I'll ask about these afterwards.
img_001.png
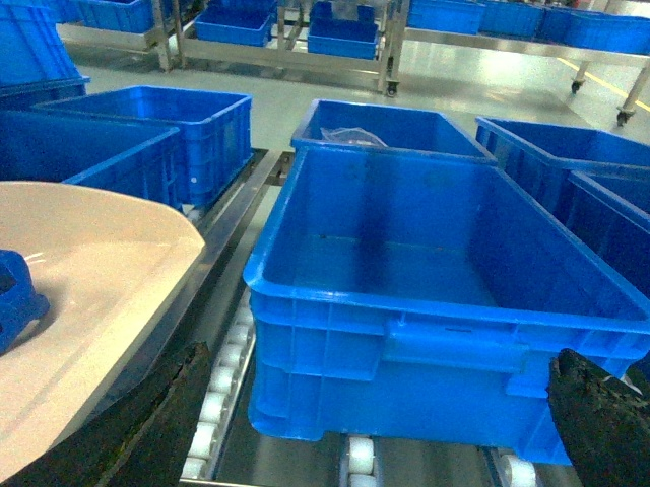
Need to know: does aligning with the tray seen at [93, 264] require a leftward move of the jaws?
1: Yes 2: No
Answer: 1
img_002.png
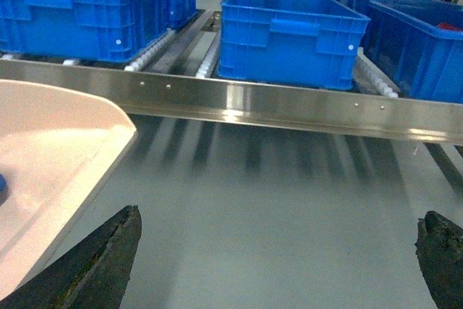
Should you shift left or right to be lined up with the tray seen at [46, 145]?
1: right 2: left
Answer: 2
